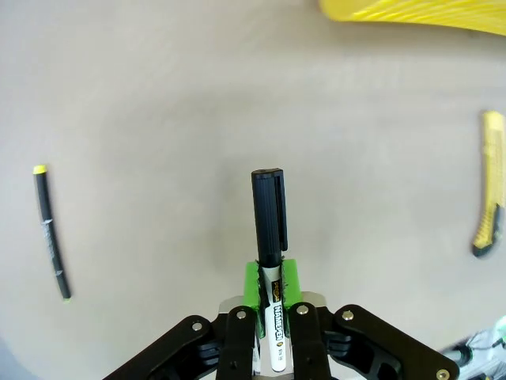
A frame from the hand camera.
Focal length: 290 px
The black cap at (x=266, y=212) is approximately 0.6 in in width.
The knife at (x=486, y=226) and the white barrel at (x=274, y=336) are 8.9 in apart.
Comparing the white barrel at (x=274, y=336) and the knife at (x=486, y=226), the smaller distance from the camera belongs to the white barrel.
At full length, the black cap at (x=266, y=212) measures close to 1.9 in.
